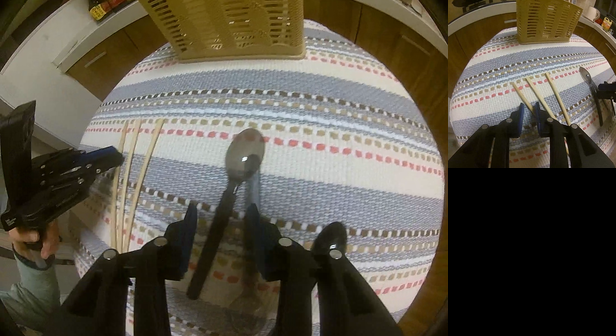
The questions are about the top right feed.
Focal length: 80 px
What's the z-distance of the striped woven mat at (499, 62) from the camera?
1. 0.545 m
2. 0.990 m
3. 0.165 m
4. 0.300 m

3

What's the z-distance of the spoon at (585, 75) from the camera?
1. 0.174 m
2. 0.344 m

1

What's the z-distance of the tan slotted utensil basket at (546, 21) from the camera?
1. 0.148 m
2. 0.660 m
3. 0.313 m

1

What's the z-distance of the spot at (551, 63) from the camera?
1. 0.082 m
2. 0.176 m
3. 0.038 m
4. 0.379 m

2

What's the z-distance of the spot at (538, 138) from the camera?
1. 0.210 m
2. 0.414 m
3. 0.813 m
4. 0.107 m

4

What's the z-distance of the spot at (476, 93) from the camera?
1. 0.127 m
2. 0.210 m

1

